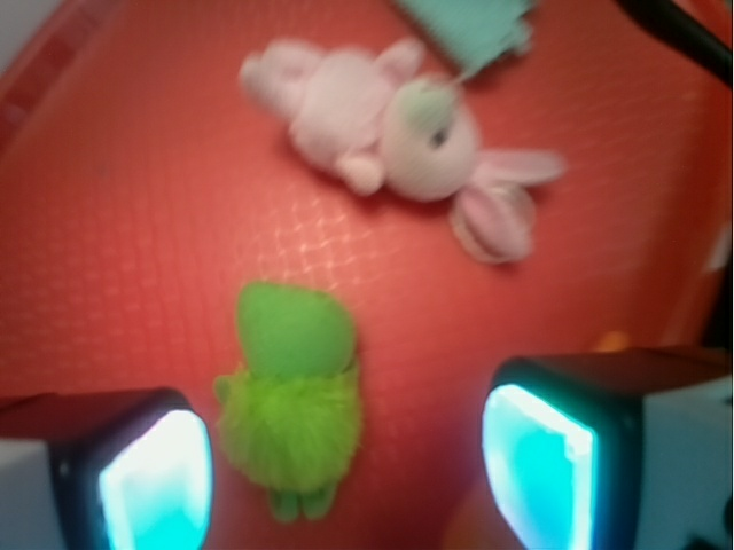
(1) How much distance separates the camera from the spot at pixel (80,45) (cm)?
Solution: 16.9
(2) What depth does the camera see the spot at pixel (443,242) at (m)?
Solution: 0.140
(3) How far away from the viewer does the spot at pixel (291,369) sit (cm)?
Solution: 10.5
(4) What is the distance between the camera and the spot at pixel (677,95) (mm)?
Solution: 146
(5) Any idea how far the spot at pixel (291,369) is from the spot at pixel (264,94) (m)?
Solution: 0.085
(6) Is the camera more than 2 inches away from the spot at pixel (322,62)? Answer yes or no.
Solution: Yes
